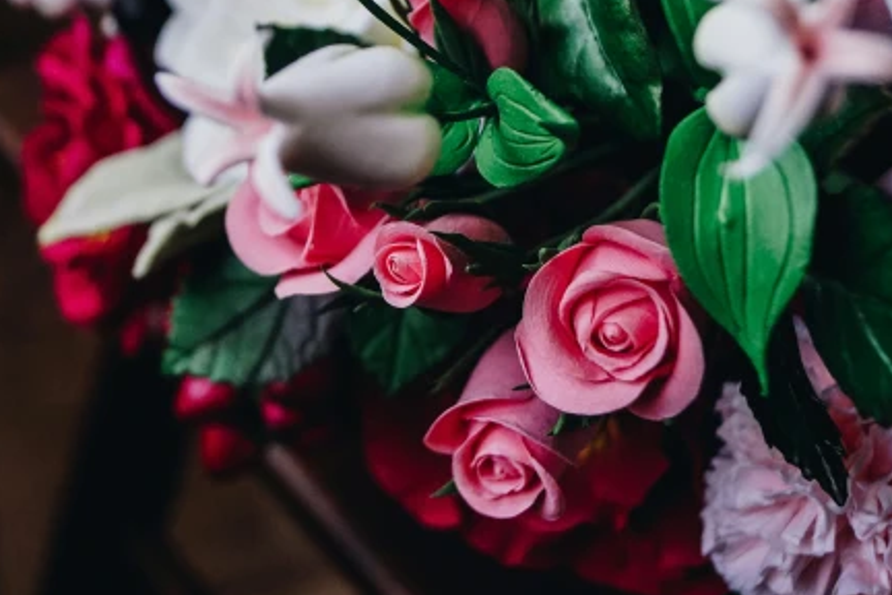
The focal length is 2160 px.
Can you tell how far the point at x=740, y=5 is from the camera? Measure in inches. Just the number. 12.1
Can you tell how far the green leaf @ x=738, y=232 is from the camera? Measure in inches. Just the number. 13.9
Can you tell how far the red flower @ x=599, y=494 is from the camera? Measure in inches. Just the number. 17.2
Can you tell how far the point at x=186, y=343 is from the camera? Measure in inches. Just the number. 19.3
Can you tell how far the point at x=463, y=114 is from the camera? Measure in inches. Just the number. 15.8
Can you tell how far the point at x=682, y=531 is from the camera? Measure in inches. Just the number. 18.1
